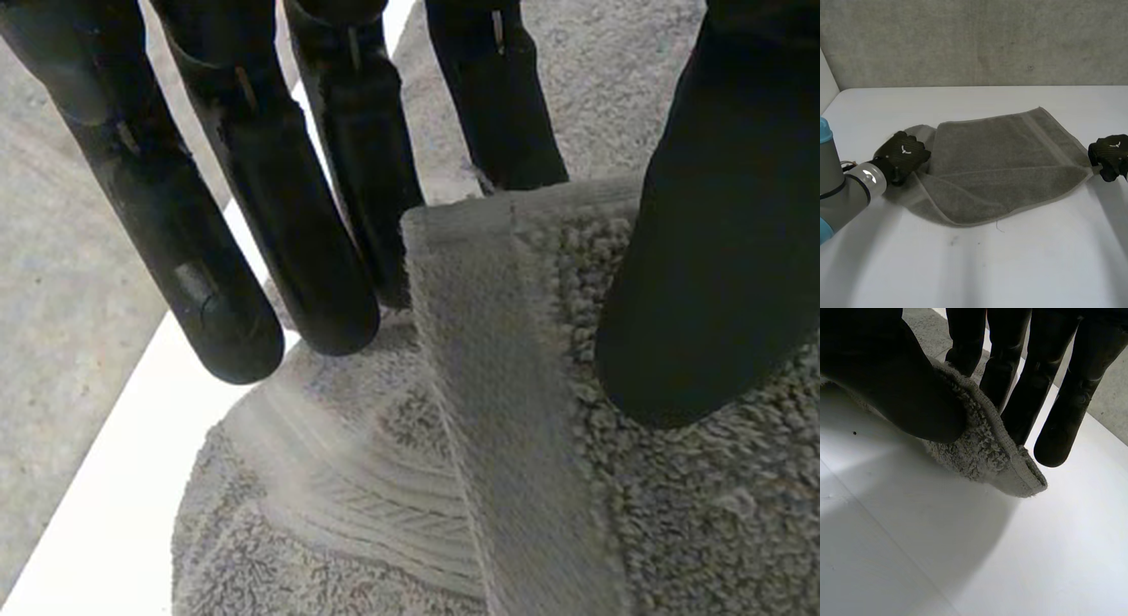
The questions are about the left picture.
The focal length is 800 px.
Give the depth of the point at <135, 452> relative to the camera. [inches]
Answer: Roughly 20.9 in.
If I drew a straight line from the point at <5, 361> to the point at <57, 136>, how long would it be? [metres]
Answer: roughly 0.165 m
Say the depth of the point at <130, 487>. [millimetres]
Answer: That's 505 mm.
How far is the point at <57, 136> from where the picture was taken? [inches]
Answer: About 23.6 in.
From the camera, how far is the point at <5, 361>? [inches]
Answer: That's 22.1 in.
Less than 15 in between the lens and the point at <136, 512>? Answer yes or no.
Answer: no
